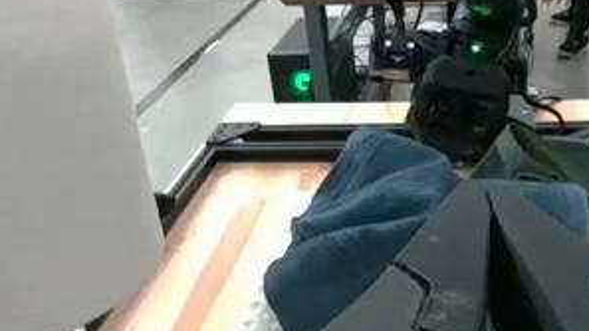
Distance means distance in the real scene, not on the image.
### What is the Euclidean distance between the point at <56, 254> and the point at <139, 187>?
Roughly 6.4 cm.

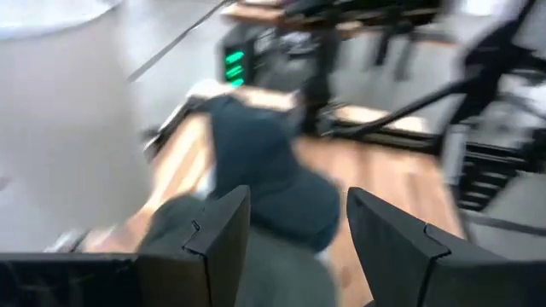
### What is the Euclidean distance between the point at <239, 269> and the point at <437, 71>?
Roughly 383.4 cm.

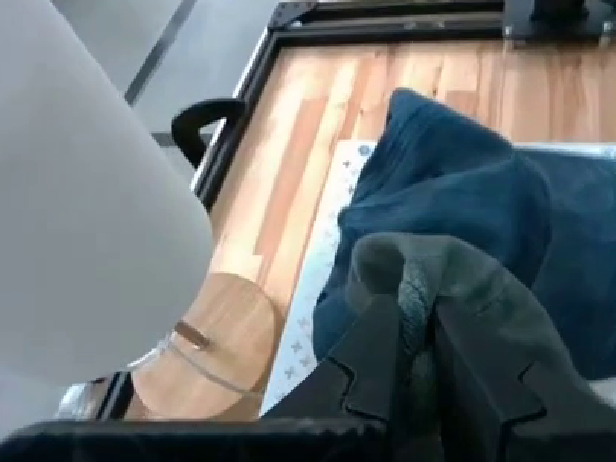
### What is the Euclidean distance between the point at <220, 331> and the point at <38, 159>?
Roughly 27.5 cm.

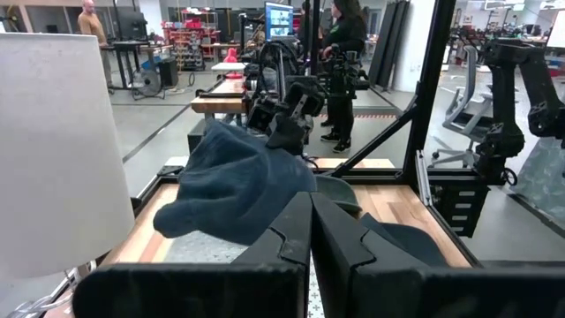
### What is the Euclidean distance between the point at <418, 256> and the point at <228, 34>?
Roughly 569.9 cm.

